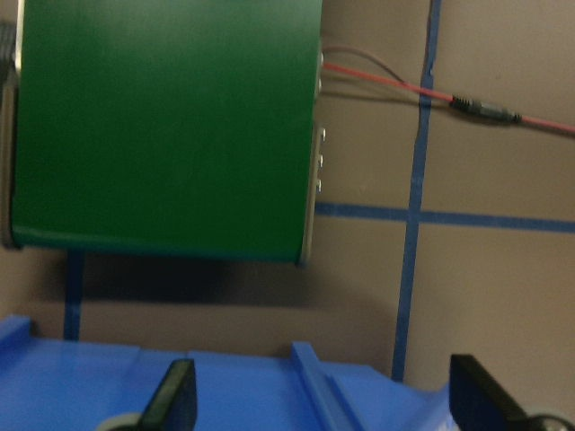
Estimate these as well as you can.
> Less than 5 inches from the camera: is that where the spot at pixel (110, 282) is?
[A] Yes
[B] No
B
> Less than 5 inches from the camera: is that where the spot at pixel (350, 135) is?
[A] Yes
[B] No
B
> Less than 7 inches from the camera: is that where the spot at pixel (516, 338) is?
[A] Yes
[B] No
B
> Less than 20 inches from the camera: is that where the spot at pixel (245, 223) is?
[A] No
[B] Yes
B
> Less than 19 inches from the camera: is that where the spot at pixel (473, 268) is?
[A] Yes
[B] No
A
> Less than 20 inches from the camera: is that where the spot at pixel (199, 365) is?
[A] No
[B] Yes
B
